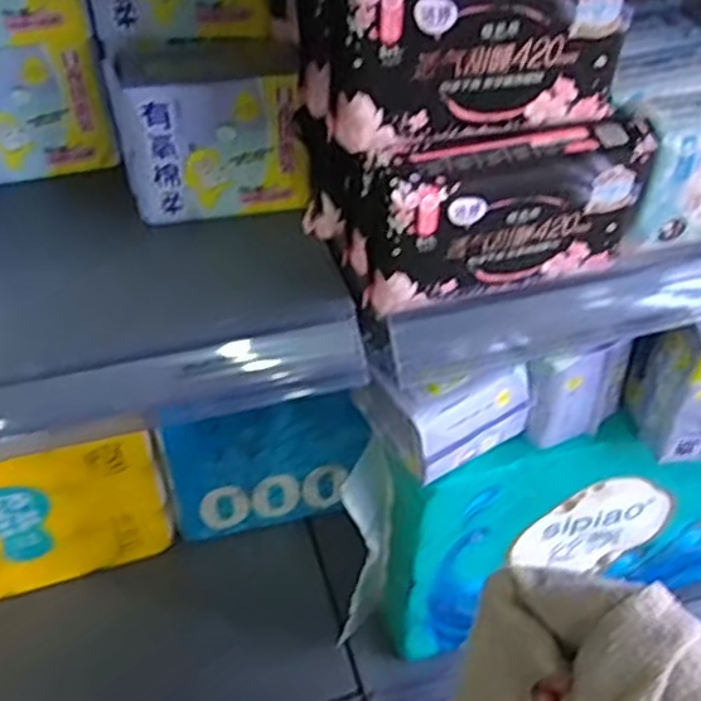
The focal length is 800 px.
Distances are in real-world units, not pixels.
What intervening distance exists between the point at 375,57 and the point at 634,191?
18.1cm

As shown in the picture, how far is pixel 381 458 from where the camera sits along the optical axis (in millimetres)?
684

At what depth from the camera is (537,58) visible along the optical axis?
1.435ft

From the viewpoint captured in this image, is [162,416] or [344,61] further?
[162,416]

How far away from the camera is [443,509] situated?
66.9 centimetres

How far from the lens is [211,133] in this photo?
1.699ft

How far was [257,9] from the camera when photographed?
54.2 cm

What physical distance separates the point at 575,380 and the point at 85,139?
1.362 feet

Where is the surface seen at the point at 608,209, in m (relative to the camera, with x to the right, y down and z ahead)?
(0.155, -0.084, 0.480)

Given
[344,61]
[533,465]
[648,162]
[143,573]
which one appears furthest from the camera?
[143,573]

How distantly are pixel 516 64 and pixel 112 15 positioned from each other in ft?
0.908

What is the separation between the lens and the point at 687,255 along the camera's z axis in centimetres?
54.9

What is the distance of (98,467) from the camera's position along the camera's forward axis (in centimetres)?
80.2

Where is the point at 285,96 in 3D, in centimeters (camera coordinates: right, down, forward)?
(-4.2, -16.4, 51.5)

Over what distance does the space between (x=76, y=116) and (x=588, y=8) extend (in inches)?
14.23

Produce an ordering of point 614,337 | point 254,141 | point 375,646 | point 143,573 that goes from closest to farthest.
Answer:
1. point 254,141
2. point 614,337
3. point 375,646
4. point 143,573

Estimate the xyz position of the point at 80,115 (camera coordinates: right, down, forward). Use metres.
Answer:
(-0.197, -0.171, 0.583)

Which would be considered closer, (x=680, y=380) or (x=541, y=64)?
(x=541, y=64)

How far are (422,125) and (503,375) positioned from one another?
0.226 m

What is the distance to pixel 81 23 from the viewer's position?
1.774 feet

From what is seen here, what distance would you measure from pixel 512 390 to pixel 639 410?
135 millimetres

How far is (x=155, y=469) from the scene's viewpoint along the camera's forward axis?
2.723ft

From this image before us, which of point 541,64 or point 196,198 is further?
point 196,198
